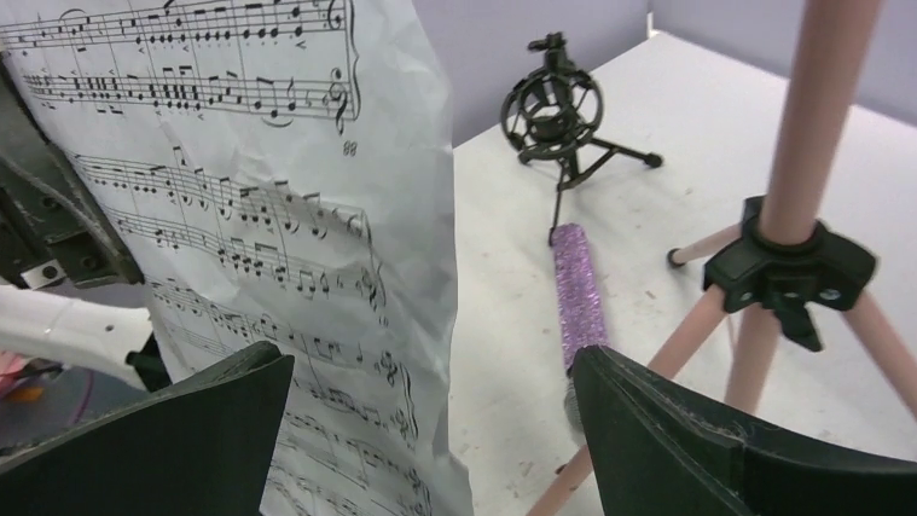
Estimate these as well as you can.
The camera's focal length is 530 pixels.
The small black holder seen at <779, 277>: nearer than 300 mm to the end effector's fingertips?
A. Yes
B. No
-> A
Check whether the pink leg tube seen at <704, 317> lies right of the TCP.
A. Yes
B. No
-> A
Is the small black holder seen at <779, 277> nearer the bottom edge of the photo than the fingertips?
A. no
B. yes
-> A
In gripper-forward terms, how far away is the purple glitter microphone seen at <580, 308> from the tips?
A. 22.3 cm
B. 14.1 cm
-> A
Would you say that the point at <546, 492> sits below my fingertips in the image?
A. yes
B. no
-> A
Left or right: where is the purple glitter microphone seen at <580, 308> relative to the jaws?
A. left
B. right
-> B
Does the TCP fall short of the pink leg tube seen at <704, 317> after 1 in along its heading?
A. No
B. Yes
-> B
